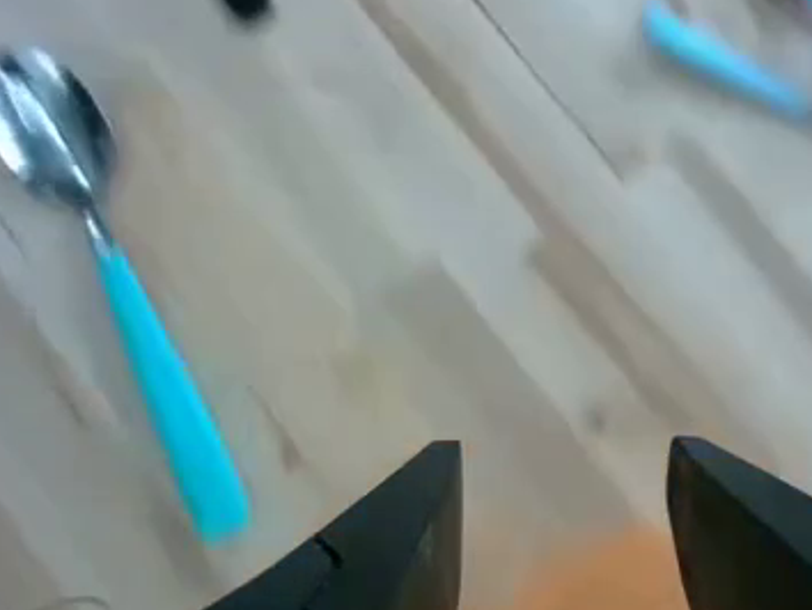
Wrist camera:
Q: Which side of the gripper, right or left, faces toward the teal handle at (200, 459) in the camera image?
A: left
Q: After a horizontal flip of this photo, the teal handle would be on which side of the gripper: left or right?
A: right
